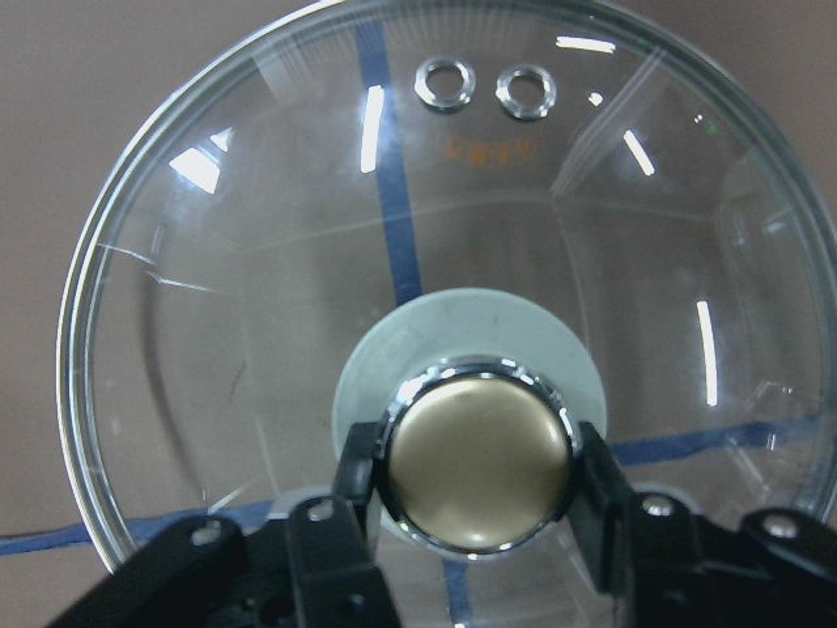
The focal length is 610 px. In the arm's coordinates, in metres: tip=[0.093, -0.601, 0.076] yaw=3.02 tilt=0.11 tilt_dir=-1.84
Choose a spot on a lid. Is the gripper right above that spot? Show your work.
Lid: at (375, 156)
Where the gripper would land: (473, 460)
Gap right in the image ≈ -0.030 m
Gap up in the image ≈ 0.089 m
Image right, in the arm's axes = (cos(yaw), sin(yaw)) = (cos(3.02), sin(3.02)) = (-0.993, 0.121)
Image up, in the arm's axes = (-sin(yaw), cos(yaw)) = (-0.121, -0.993)
Move = gap right * image right + gap up * image up = -0.030 * (-0.993, 0.121) + 0.089 * (-0.121, -0.993) = (0.019, -0.092) m
Target = tip + move = (0.093, -0.601) + (0.019, -0.092) = (0.112, -0.693) m
Length of the move = sqrt(0.019^2 + (-0.092)^2) = 0.094 m
Lined up (within 0.02 m)? 0.094 >= 0.02, so no
